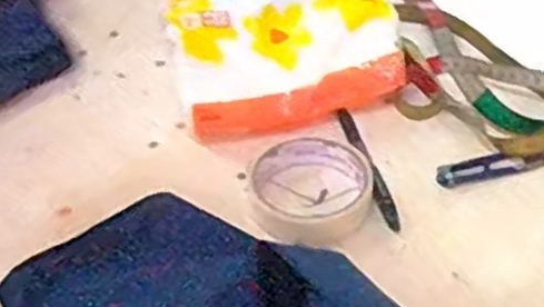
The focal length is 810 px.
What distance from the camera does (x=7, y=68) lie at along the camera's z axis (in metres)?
0.72

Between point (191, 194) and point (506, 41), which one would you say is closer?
point (191, 194)

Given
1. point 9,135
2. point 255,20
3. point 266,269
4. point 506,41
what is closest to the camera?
point 266,269

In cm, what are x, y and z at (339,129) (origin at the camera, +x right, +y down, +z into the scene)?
(5.4, -1.9, 64.3)

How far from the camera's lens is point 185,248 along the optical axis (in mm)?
515

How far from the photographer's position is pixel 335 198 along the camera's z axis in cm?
58.6

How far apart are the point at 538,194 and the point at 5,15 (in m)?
0.48

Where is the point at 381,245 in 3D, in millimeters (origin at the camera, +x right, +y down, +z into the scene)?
(75, 63, 555)

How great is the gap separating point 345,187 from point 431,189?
0.06 meters

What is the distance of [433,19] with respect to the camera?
2.364 feet

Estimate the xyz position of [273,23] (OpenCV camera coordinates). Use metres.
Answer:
(0.001, -0.095, 0.602)

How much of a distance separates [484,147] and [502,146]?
13 mm

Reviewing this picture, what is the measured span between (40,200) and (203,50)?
0.540 feet

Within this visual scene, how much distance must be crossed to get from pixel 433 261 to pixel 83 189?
0.27m

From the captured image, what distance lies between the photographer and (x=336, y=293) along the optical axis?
0.48 m

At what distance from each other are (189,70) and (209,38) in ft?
0.09

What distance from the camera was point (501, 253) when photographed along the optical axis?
55.2 cm

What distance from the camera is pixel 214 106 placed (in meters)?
0.61

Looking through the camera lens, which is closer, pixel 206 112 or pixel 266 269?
pixel 266 269

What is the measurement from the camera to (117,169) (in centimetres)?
63.0

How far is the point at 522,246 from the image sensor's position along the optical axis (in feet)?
1.82

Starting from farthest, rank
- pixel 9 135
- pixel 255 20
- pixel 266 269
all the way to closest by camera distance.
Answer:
pixel 9 135
pixel 255 20
pixel 266 269

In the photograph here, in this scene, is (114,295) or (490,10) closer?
(114,295)
